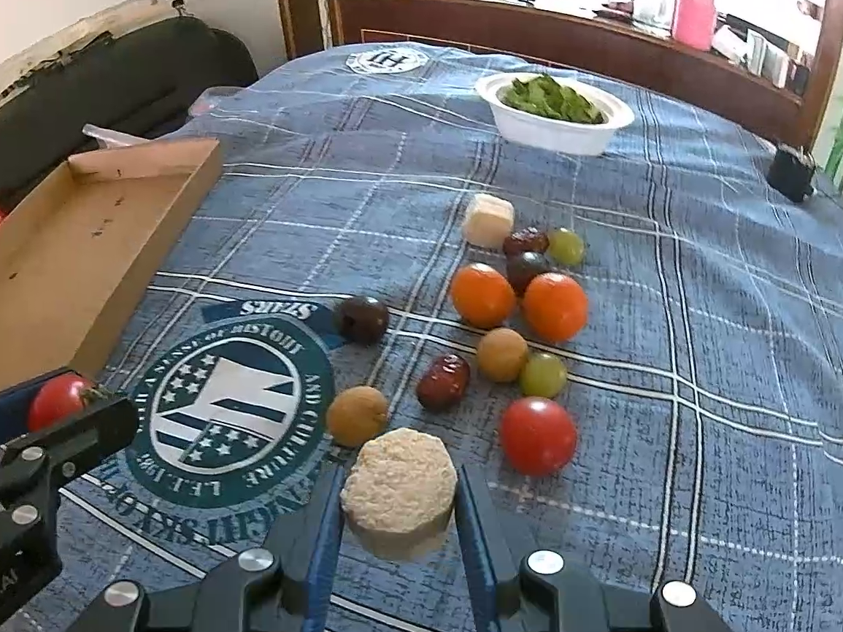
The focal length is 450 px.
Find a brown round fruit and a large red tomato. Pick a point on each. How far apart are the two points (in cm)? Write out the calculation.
Brown round fruit: at (359, 412), depth ≈ 19.1 cm
Large red tomato: at (538, 432), depth ≈ 17.5 cm
Offset across the image ≈ 7.4 cm
Depth offset = 19.1 − 17.5 = 1.6 cm
Straight-line distance = √(offset across the image² + depth offset²) = √(7.4² + 1.6²) = 7.6 cm
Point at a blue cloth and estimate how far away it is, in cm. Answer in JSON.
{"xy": [749, 349], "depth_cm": 22.1}
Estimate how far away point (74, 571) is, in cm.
15.4
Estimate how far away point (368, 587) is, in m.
0.161
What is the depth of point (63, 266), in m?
0.293
